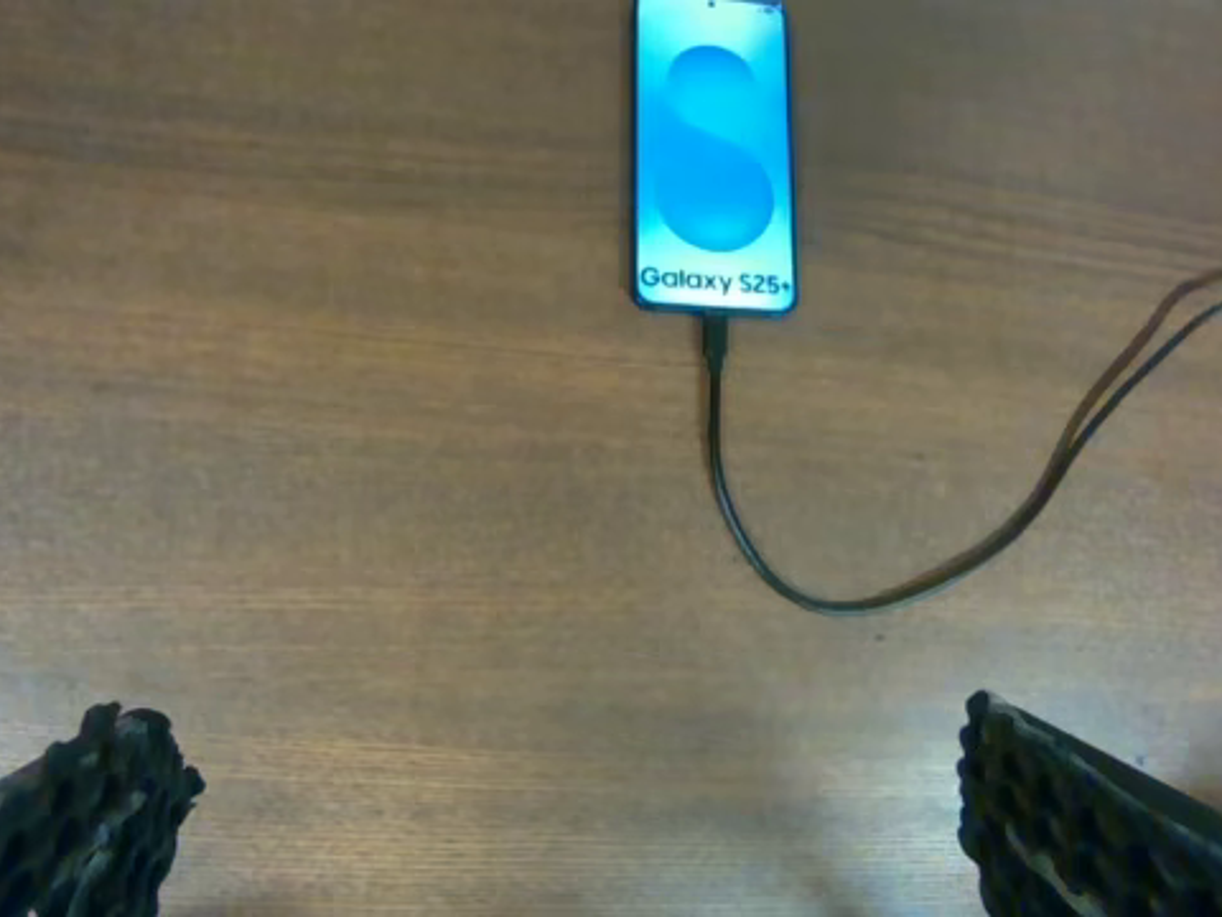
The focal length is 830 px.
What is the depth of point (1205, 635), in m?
0.388
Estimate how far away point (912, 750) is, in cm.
35.6
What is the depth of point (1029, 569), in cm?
37.9
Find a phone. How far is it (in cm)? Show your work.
Pixel: (716, 253)
Edges: (635, 157), (790, 157)
Size in pixels = 790 - 635 = 155 px
Actual size ~ 7.3 cm
Depth = focal length * actual size / size in pixels = 830 * 7.3 / 155 = 39.1 cm
